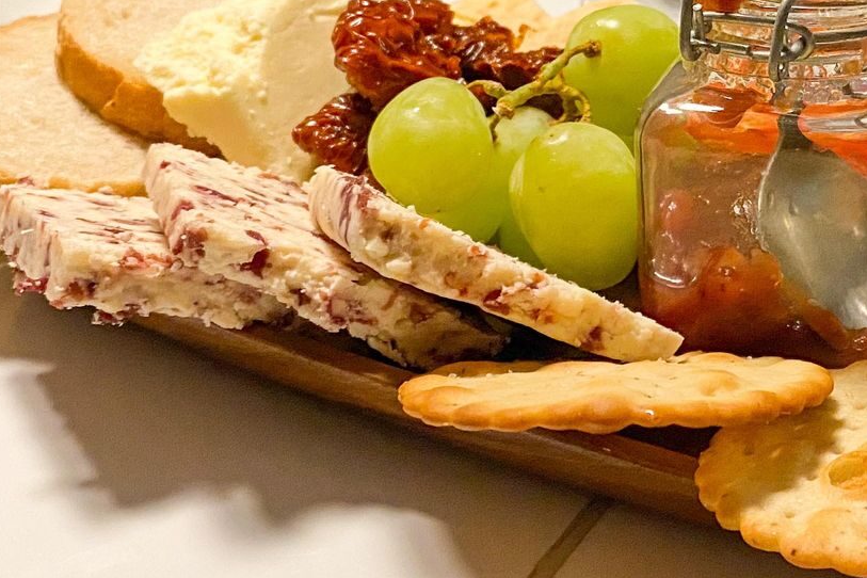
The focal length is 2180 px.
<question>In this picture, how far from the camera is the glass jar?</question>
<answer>396 mm</answer>
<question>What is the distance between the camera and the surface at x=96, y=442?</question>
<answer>391 mm</answer>
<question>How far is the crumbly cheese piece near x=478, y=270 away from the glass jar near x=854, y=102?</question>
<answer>76 mm</answer>
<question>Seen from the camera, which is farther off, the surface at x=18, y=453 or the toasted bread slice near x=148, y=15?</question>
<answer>the toasted bread slice near x=148, y=15</answer>
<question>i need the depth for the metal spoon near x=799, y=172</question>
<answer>391 mm</answer>
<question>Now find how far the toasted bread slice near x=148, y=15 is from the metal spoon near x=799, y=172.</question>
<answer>215 mm</answer>
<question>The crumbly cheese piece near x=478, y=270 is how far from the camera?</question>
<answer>368 mm</answer>
